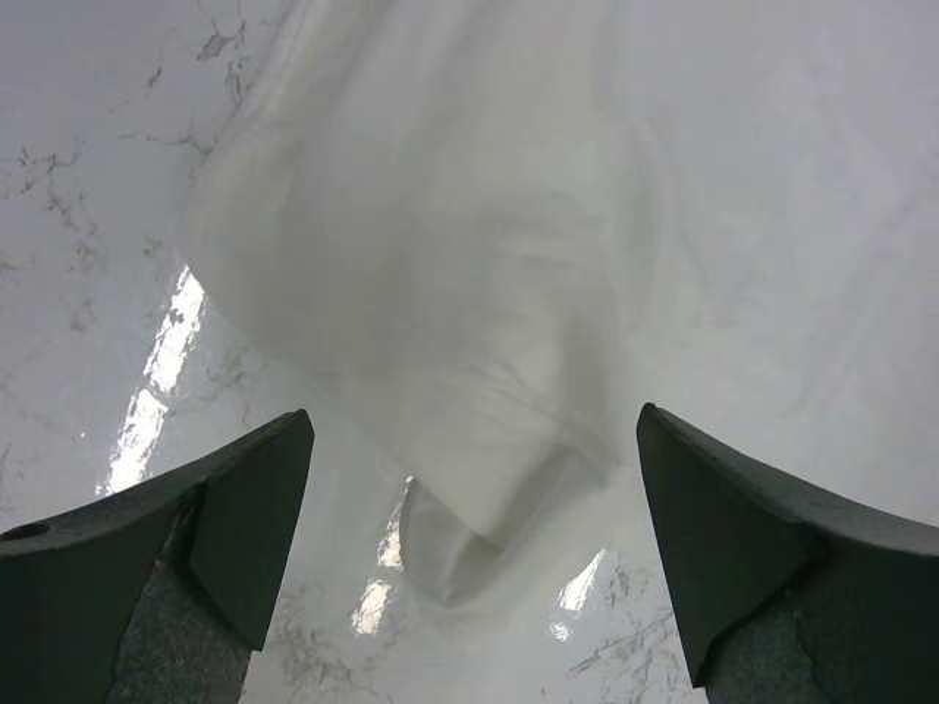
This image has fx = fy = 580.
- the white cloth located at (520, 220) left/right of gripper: right
